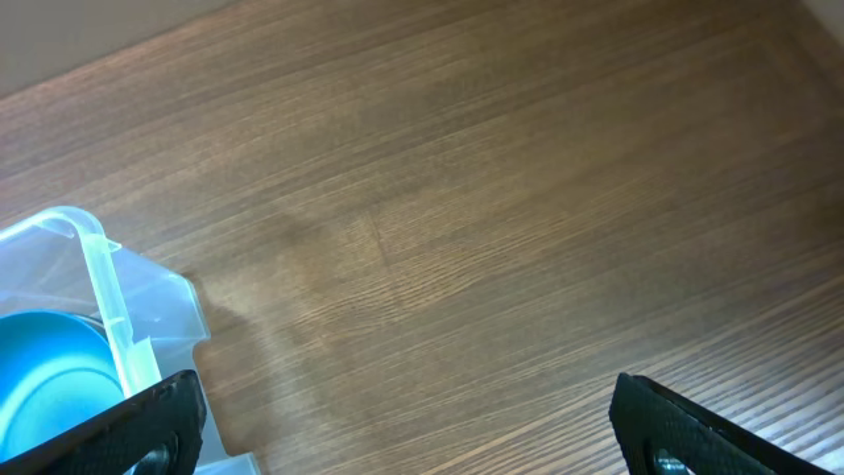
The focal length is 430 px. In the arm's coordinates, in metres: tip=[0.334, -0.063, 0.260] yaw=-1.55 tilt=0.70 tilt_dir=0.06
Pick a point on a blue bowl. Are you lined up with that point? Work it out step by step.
Blue bowl: at (60, 383)
Where the gripper would land if lowered vertically: (428, 365)
Error right in the picture ≈ -0.294 m
Error up in the picture ≈ -0.018 m
Picture right, in the arm's axes = (cos(yaw), sin(yaw)) = (cos(-1.55), sin(-1.55)) = (0.021, -1.000)
Picture up, in the arm's axes = (-sin(yaw), cos(yaw)) = (1.000, 0.021)
Move = error right * picture right + error up * picture up = -0.294 * (0.021, -1.000) + (-0.018) * (1.000, 0.021) = (-0.024, 0.294) m
Target = tip + move = (0.334, -0.063) + (-0.024, 0.294) = (0.310, 0.231) m
Length of the move = sqrt((-0.024)^2 + 0.294^2) = 0.295 m
Lined up (within 0.02 m)? 0.295 >= 0.02, so no
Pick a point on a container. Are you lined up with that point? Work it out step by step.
Container: at (71, 272)
Where the gripper would land if lowered vertically: (428, 365)
Error right in the picture ≈ -0.262 m
Error up in the picture ≈ 0.062 m
Picture right, in the arm's axes = (cos(yaw), sin(yaw)) = (cos(-1.55), sin(-1.55)) = (0.021, -1.000)
Picture up, in the arm's axes = (-sin(yaw), cos(yaw)) = (1.000, 0.021)
Move = error right * picture right + error up * picture up = -0.262 * (0.021, -1.000) + 0.062 * (1.000, 0.021) = (0.056, 0.263) m
Target = tip + move = (0.334, -0.063) + (0.056, 0.263) = (0.390, 0.200) m
Length of the move = sqrt(0.056^2 + 0.263^2) = 0.269 m
Lined up (within 0.02 m)? 0.269 >= 0.02, so no
